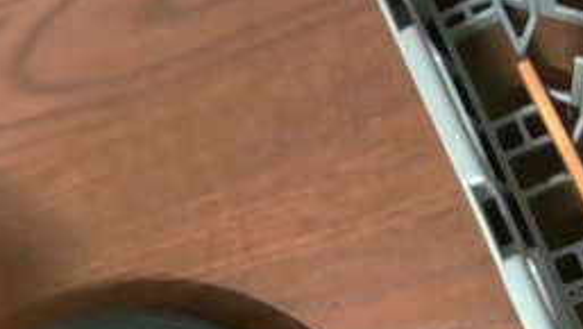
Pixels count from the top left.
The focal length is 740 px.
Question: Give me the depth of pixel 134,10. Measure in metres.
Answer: Approximately 0.453 metres.

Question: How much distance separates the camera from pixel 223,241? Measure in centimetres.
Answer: It's about 41.4 centimetres away.

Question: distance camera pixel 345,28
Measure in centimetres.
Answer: Roughly 40.4 centimetres from the viewpoint.

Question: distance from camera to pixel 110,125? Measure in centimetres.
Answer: About 45.0 centimetres from the camera.

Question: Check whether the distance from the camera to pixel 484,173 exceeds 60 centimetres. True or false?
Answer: False.

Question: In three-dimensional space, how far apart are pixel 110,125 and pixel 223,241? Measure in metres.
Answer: Best guess: 0.105 metres.

